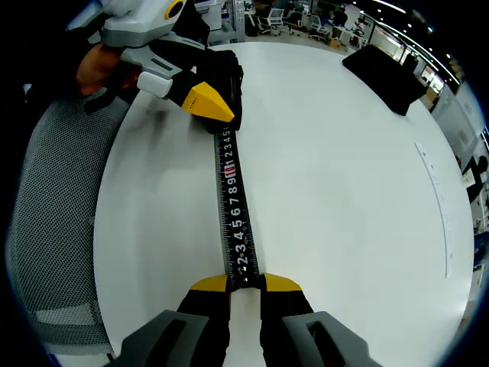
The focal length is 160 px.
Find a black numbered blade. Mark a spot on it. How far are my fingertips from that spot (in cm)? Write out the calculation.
Where the fingertips would meet: at (250, 267), depth ≈ 12.5 cm
Black numbered blade: at (240, 255), depth ≈ 11.1 cm
Forward = object depth − fingertip depth = 11.1 − 12.5 = -1.4 cm
Right of the fingertips ≈ -0.8 cm
Down from the fingertips ≈ -1.7 cm
Straight-line distance = √(forward² + right² + down²) = √((-1.4)² + (-0.8)² + (-1.7)²) = 2.3 cm
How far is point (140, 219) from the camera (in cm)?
14.3
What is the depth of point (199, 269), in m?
0.126
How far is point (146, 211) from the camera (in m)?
0.146
